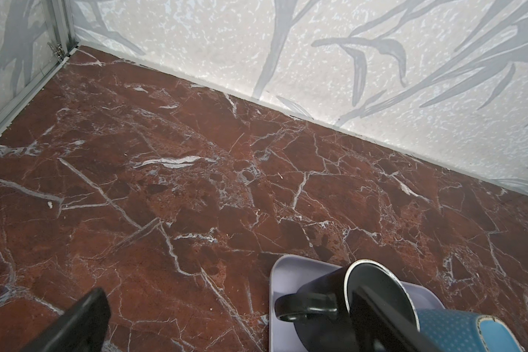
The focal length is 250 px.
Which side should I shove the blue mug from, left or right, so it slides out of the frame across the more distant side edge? right
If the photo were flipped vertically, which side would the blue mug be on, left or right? right
